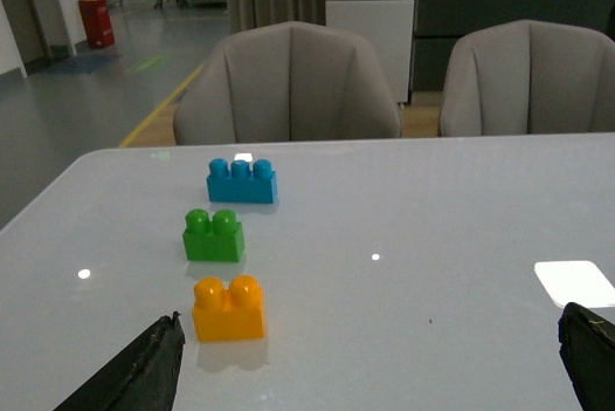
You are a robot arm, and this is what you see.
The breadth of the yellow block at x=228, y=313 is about 6.4cm.
